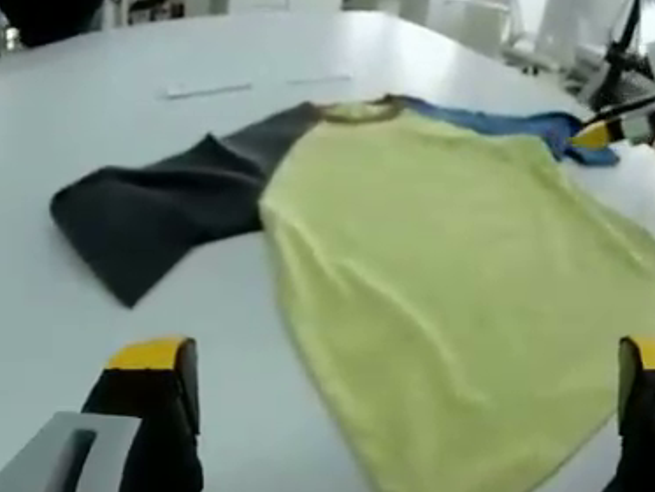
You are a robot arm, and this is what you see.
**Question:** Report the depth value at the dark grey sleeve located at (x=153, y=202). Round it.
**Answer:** about 0.27 m

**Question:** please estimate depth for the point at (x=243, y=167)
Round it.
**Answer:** about 0.32 m

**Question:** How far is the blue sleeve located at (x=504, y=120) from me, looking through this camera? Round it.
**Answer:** about 0.47 m

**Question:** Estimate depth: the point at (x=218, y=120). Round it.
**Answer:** about 0.40 m

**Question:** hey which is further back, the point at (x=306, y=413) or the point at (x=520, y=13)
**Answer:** the point at (x=520, y=13)

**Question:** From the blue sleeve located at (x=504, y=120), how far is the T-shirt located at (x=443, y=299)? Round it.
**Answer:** about 0.36 m

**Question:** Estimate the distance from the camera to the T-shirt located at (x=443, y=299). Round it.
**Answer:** about 0.23 m

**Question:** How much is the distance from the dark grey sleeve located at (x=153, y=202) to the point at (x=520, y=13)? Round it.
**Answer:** about 3.85 m

